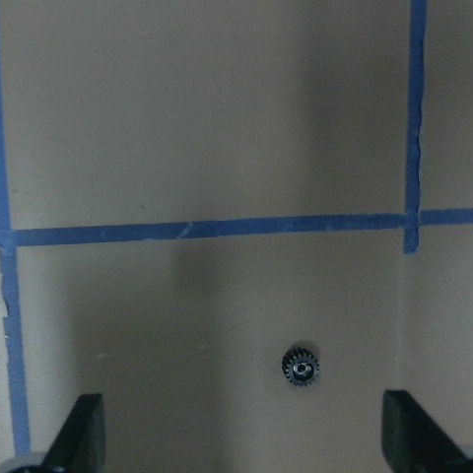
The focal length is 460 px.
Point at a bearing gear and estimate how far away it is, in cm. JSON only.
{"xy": [302, 369], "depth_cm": 28.5}
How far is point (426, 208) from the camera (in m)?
0.281
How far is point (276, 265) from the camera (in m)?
0.278
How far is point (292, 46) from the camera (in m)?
0.262
